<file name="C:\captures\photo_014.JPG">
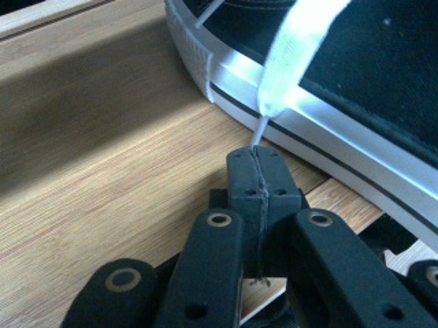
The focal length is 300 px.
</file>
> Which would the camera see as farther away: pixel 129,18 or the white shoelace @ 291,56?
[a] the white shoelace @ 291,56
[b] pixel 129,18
[b]
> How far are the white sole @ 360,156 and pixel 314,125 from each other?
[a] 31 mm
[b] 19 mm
[b]
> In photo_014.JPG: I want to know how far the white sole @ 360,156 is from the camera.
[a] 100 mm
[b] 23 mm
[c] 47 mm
[a]
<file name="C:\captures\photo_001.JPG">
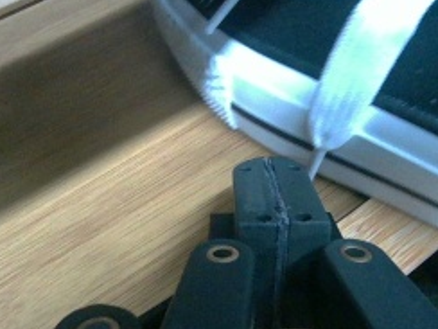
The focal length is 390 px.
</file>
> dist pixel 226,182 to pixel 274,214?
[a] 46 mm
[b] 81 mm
[a]
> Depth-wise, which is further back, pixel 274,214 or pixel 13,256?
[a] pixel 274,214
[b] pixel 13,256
[b]
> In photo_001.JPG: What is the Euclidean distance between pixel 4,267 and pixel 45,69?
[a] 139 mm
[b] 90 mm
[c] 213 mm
[b]
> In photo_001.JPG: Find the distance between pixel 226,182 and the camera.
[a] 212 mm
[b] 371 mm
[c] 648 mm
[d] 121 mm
[d]
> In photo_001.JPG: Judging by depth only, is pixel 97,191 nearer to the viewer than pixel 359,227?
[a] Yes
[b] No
[b]
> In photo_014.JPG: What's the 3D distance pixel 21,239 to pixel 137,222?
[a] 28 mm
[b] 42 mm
[b]
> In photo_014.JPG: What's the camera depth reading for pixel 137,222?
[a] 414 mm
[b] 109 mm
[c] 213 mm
[b]
